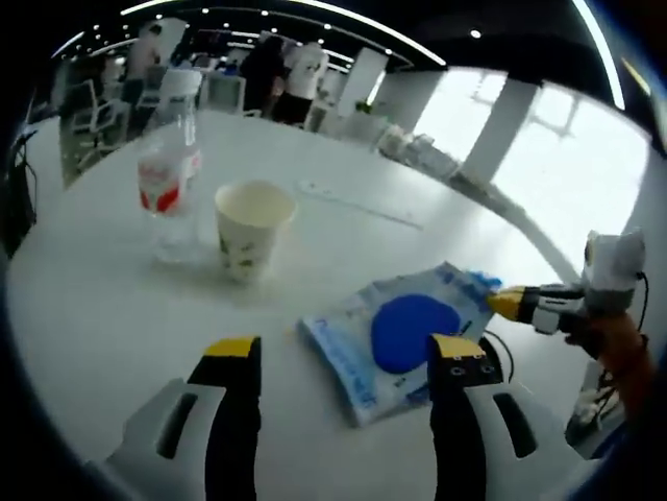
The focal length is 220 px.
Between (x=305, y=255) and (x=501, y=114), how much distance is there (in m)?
3.308

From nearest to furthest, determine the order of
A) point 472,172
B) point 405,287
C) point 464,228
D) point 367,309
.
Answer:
point 367,309 → point 405,287 → point 464,228 → point 472,172

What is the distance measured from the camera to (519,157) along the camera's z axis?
182.5 centimetres

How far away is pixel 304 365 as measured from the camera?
0.158m

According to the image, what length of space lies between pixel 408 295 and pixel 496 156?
293.0 cm

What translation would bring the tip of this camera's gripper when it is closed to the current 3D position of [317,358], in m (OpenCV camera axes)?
(-0.018, 0.045, 0.043)

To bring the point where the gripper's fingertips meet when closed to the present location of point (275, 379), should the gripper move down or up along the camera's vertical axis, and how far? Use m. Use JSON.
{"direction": "down", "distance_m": 0.052}

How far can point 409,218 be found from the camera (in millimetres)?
479

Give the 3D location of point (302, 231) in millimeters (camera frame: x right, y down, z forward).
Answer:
(-53, -18, 296)

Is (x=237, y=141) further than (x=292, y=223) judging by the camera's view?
Yes

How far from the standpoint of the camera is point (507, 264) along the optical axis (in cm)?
56.7

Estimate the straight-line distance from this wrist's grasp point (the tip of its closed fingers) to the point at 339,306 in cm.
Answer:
8.9

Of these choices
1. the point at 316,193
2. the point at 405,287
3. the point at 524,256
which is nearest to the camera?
the point at 405,287

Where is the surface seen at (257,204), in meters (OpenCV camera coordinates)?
(-0.079, -0.038, 0.194)

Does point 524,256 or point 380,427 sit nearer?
point 380,427

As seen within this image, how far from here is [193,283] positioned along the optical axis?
170 millimetres

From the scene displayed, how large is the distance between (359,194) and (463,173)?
2.385m

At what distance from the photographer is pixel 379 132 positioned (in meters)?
1.947

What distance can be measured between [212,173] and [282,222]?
26.2 centimetres

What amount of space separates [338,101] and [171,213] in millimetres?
5565

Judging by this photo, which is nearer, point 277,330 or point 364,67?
point 277,330

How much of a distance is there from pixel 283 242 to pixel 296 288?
70mm

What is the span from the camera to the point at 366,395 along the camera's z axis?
140 millimetres

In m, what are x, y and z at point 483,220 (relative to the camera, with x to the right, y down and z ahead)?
(0.655, -0.112, 0.876)

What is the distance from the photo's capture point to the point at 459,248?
0.474m

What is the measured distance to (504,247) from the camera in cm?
70.7

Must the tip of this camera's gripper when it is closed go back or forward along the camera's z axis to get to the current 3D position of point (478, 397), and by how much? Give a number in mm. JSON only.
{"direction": "back", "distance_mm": 72}
